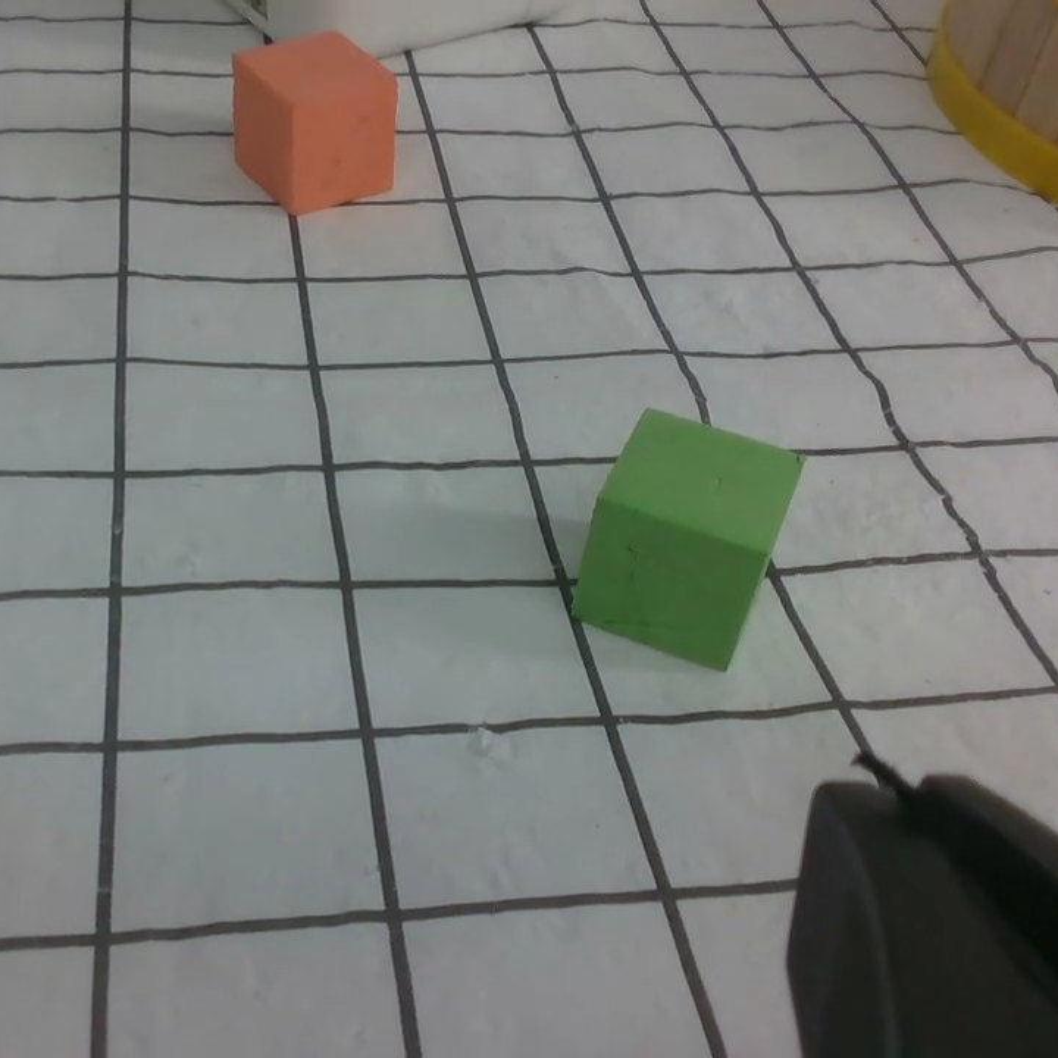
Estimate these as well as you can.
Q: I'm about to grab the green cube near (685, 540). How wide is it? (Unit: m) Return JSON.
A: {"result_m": 0.036}
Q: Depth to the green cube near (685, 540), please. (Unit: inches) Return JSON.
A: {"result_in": 10.2}
